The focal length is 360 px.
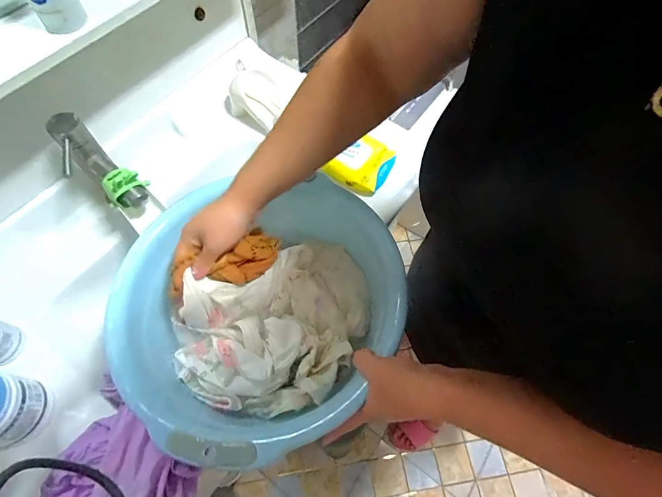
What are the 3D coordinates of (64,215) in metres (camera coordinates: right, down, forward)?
(-0.435, -0.054, 0.589)

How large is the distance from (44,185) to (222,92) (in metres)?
0.348

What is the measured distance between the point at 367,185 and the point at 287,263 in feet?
0.719

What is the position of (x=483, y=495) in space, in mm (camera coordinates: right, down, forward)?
(472, 767, 1120)

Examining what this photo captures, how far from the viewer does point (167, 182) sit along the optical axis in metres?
0.654

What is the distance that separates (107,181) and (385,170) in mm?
429

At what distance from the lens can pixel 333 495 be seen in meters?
1.104

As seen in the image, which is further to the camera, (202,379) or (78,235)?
(78,235)

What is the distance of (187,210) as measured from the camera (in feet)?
1.587

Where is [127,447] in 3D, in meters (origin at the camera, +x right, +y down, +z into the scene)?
(-0.229, 0.223, 0.405)

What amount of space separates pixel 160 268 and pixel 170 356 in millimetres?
113

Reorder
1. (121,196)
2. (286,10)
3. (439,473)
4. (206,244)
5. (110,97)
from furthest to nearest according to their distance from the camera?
(439,473) → (286,10) → (110,97) → (121,196) → (206,244)

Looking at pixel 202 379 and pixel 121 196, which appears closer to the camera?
pixel 202 379

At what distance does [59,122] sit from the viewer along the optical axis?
0.474m

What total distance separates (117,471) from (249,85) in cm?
61.1

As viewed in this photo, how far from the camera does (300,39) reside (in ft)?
2.980

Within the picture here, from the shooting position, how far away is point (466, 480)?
3.700ft

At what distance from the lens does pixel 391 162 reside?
2.112 feet

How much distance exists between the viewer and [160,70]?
631 mm

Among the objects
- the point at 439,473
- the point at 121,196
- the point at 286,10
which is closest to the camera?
the point at 121,196

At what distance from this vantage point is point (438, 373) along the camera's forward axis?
0.333m

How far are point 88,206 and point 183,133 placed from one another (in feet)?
0.705

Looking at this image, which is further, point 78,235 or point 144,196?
point 78,235
